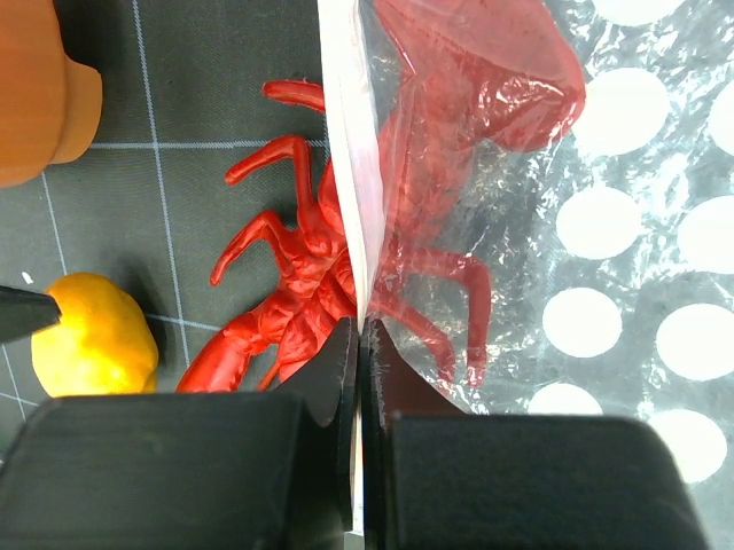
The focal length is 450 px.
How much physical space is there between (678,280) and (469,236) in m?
0.081

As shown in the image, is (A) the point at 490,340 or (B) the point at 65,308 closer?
(A) the point at 490,340

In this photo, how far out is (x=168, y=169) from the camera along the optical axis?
25.2 centimetres

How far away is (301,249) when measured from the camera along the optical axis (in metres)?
0.187

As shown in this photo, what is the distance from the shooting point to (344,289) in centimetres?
17.6

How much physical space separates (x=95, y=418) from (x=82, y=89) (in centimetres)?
27.0

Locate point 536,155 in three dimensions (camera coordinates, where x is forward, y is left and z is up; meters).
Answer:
(0.175, -0.066, 0.047)

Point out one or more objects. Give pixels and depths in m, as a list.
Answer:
- lobster (298, 275): 0.189 m

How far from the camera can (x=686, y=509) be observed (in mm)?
31

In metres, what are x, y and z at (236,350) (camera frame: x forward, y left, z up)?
(0.246, 0.072, -0.042)

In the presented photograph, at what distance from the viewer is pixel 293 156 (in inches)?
7.88

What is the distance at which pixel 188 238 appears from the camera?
261 mm

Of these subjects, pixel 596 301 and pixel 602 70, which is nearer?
pixel 602 70

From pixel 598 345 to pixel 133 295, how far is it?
27.3 centimetres

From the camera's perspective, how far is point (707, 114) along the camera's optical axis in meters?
0.153

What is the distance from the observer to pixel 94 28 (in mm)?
243

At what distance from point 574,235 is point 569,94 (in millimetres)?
53

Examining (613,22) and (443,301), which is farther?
(443,301)
